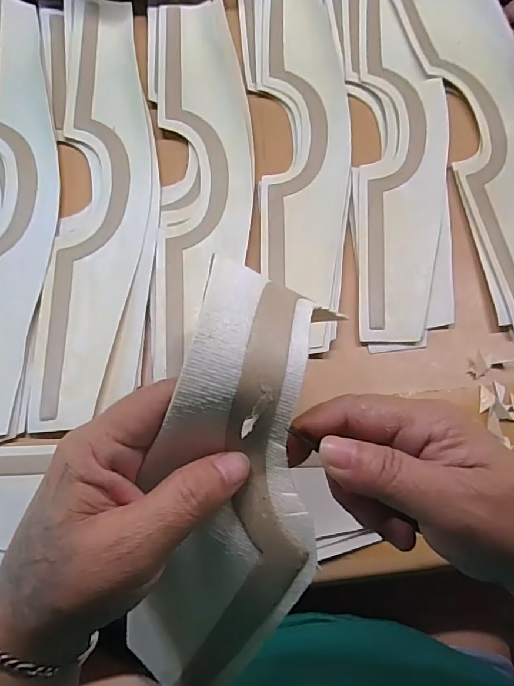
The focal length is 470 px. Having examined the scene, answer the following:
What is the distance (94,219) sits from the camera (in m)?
0.431

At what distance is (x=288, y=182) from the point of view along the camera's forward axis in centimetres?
45.0

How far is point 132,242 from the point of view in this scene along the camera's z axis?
16.61 inches

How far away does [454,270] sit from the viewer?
419 millimetres

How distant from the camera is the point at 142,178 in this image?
1.462 feet

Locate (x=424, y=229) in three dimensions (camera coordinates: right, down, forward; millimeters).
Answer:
(151, -100, 435)

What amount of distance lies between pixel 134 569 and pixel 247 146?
1.316ft

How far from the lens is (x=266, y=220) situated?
43.4 centimetres

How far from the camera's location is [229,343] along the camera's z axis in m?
0.170

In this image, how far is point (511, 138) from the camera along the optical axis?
18.60 inches

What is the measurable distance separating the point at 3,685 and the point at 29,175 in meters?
0.413

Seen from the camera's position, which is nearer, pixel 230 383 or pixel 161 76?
pixel 230 383

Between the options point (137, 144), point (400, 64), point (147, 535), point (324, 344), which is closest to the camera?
point (147, 535)

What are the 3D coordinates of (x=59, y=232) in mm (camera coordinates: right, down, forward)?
(-174, -95, 423)

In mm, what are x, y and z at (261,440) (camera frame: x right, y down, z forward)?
(2, 38, 178)

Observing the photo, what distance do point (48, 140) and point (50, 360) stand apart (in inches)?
8.61

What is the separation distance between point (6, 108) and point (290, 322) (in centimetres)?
43.3

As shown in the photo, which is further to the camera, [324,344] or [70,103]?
[70,103]

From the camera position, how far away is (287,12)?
53.5 cm

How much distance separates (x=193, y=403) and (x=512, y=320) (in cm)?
33.6

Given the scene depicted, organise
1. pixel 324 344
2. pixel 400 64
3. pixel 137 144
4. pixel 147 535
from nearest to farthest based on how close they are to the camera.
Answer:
pixel 147 535, pixel 324 344, pixel 137 144, pixel 400 64

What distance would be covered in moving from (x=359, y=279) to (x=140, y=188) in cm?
21.4

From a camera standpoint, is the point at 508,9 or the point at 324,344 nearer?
the point at 324,344
